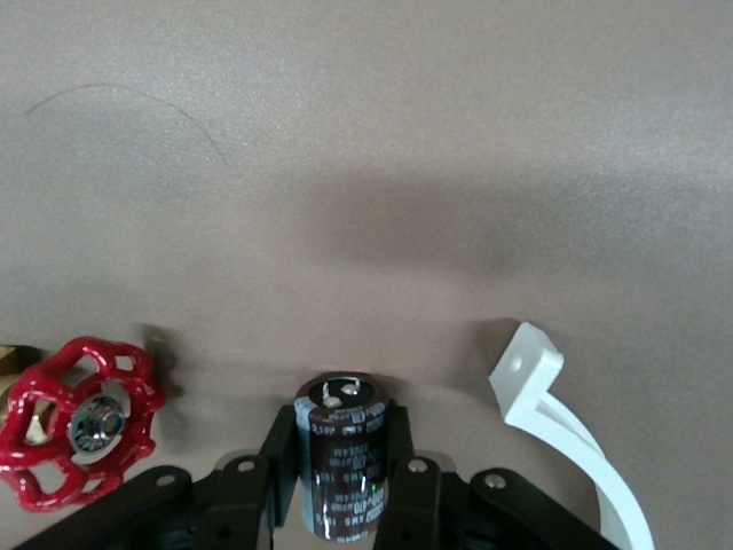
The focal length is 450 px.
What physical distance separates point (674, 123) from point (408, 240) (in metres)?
0.088

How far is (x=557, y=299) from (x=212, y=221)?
0.118 m

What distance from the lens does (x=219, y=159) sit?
14.2cm

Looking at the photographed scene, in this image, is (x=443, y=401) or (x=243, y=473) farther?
(x=443, y=401)

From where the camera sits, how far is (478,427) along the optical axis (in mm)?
162

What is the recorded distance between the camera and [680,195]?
0.139m

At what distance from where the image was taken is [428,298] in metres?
0.151

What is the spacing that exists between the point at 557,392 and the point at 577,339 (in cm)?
2.1

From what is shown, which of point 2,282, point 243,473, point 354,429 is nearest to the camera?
point 243,473

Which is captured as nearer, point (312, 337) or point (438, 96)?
point (438, 96)

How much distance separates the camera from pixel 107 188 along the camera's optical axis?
146 millimetres

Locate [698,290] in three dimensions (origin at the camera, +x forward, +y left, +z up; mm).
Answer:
(147, -109, -4)

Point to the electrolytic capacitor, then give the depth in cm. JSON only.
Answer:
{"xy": [343, 460], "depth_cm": 13.6}

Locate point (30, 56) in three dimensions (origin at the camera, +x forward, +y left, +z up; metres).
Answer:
(0.137, 0.105, 0.069)

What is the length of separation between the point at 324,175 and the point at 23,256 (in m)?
0.109

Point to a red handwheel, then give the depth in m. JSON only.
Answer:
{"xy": [81, 418], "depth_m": 0.129}

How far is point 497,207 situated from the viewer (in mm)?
143

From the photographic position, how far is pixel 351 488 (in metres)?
0.139

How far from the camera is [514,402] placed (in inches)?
5.12
